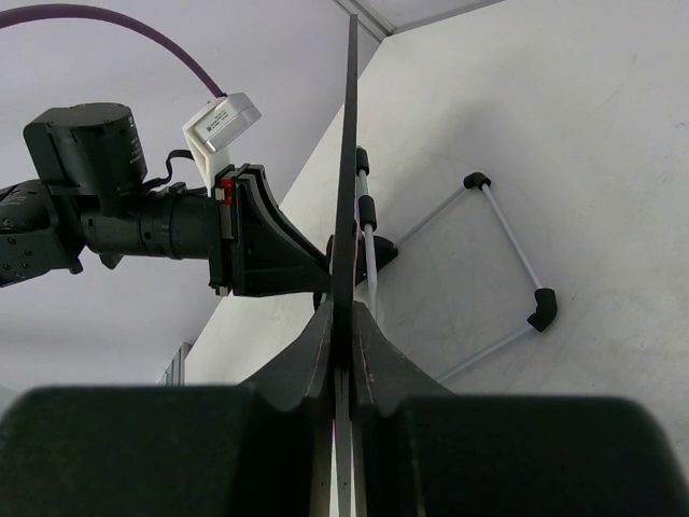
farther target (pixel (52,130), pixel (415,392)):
Pixel (52,130).
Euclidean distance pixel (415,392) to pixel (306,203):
60.2 cm.
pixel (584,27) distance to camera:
32.7 cm.
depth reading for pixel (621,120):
26.1 cm.
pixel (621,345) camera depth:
20.2 cm.
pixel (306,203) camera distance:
66.0 cm.
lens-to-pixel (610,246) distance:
22.9 cm.
